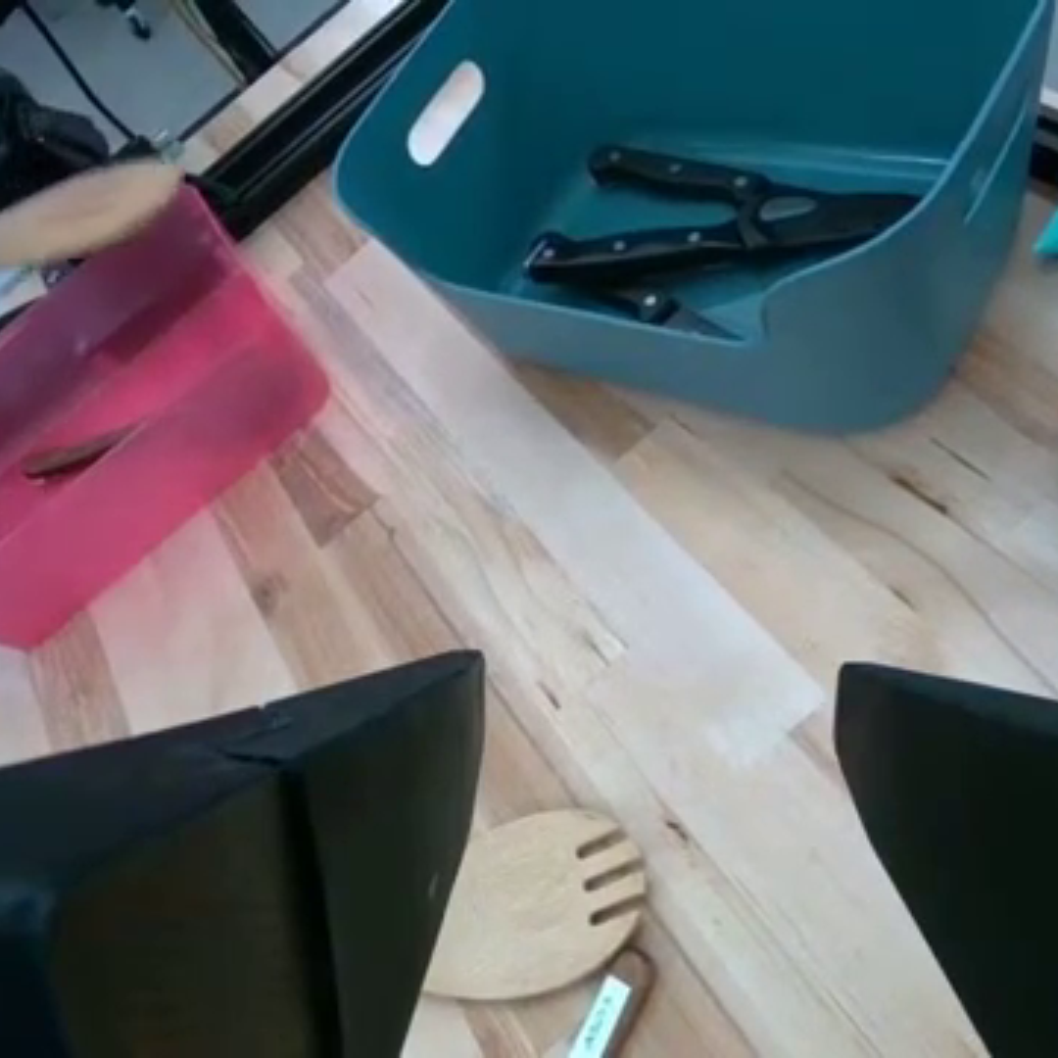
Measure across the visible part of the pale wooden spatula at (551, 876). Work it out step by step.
Real span: about 6.6 cm
Opposite edges: (521, 995), (568, 810)
Span in the image = sqrt((568 - 521)^2 + (995 - 810)^2) = 191 px
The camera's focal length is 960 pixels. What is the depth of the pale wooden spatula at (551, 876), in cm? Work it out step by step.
Depth = focal length * real span / span in the image = 960 * 6.6 / 191 = 33.2 cm
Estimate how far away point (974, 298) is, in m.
0.362
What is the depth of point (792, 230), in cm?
43.4
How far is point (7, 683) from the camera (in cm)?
53.2
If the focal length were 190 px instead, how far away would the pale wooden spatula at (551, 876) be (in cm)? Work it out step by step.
Depth = focal length * real span / span in the image = 190 * 6.6 / 191 = 6.6 cm
